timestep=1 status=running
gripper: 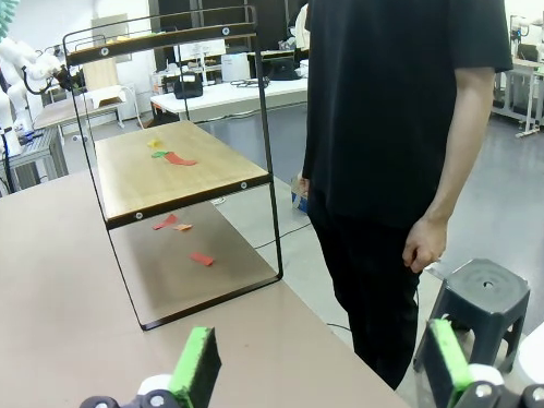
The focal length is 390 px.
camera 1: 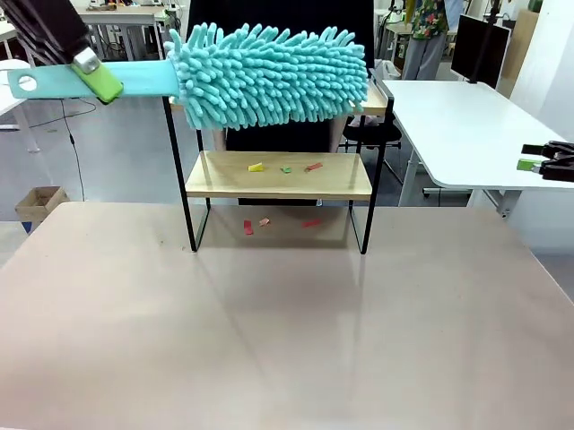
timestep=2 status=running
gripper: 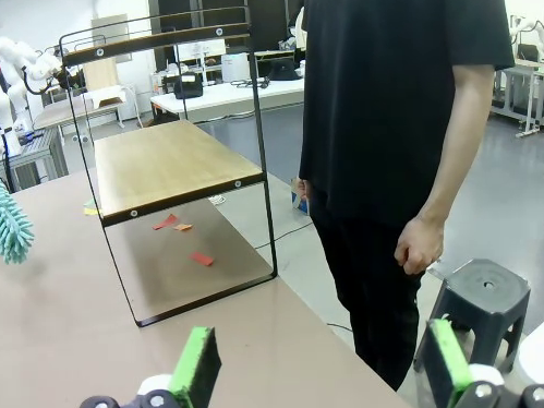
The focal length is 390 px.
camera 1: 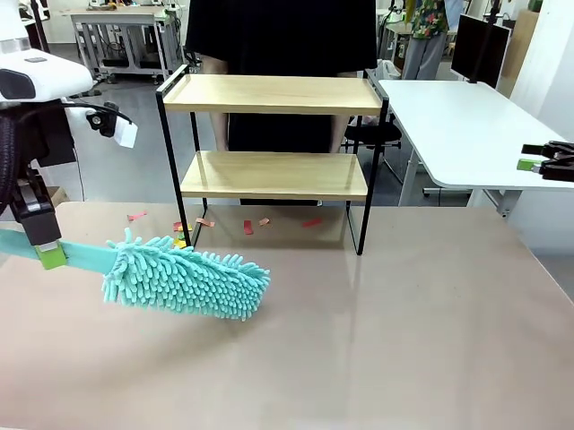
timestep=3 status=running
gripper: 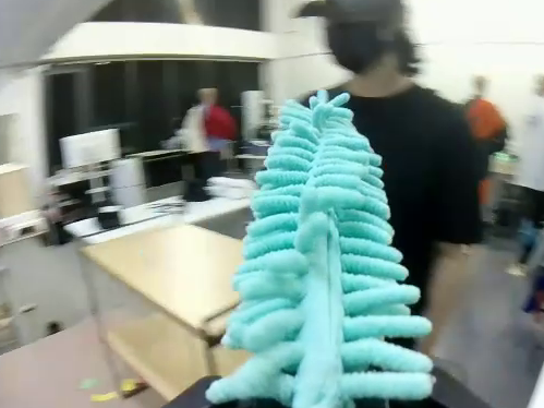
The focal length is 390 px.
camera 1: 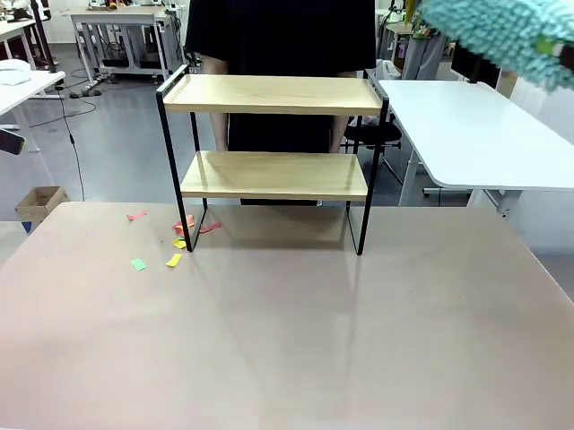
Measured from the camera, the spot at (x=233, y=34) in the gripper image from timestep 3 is 23.4ft away.
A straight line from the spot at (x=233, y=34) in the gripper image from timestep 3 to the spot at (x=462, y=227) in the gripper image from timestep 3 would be 24.2ft long.
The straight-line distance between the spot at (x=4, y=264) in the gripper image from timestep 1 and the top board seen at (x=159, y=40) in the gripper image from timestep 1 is 1.9ft.
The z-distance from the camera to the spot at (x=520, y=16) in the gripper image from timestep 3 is 14.9ft.
